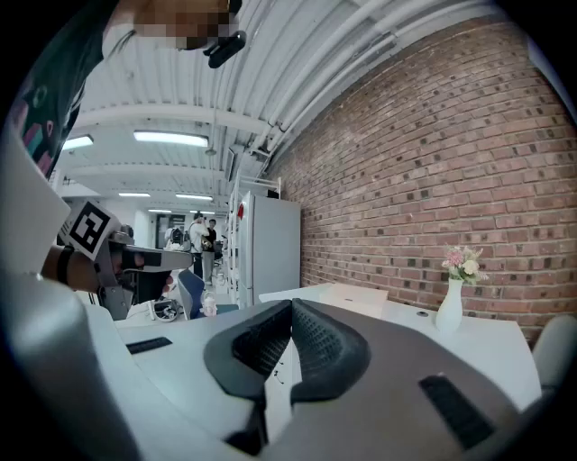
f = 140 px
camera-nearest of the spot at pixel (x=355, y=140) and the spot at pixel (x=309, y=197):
spot at pixel (x=355, y=140)
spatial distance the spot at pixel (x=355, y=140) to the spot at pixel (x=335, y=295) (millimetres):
1172
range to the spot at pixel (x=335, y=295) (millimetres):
680
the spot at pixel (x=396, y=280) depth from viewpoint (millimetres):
652
